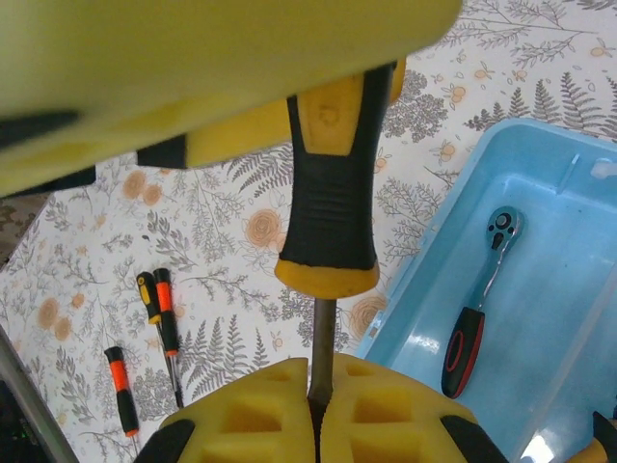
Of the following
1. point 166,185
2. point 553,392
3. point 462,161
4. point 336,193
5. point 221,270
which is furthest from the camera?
point 166,185

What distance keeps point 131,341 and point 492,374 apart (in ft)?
1.198

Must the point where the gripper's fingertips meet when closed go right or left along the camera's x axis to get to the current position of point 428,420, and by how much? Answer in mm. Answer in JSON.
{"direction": "right", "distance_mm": 18}

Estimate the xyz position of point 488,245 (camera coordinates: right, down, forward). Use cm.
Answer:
(13.9, 1.1, 29.4)

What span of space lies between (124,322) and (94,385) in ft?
0.250

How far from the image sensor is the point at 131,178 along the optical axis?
0.498m

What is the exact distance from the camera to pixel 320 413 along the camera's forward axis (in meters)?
0.066

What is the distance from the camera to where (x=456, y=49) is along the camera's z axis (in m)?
0.362

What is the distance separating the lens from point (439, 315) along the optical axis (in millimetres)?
298

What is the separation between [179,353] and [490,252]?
0.313 metres

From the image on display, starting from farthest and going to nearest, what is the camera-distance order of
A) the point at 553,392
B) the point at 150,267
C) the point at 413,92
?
the point at 150,267, the point at 413,92, the point at 553,392

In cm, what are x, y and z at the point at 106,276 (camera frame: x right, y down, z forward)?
(-25.5, 5.6, 46.5)

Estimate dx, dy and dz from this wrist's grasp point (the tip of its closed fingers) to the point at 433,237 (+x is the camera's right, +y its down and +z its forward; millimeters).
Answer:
(80, -31, 156)

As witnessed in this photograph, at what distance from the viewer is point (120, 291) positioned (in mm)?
447

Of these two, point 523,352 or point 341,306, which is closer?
point 523,352

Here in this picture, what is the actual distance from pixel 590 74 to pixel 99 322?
55.7cm

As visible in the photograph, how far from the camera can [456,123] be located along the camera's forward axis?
341 millimetres

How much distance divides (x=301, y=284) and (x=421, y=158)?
1.016ft

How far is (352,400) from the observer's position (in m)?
0.069

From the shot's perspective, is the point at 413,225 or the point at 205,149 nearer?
the point at 205,149

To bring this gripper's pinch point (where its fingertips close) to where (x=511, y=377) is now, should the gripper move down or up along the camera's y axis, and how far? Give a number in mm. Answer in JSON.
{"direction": "down", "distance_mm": 70}

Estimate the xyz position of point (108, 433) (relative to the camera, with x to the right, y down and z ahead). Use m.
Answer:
(-0.216, 0.215, 0.396)

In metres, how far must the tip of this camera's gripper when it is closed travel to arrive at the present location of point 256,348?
0.279

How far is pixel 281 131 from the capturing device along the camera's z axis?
0.326 ft

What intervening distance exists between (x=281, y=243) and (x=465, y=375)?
20.1 centimetres

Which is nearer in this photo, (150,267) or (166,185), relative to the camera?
(150,267)

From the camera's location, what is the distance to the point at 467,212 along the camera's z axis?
29.7cm
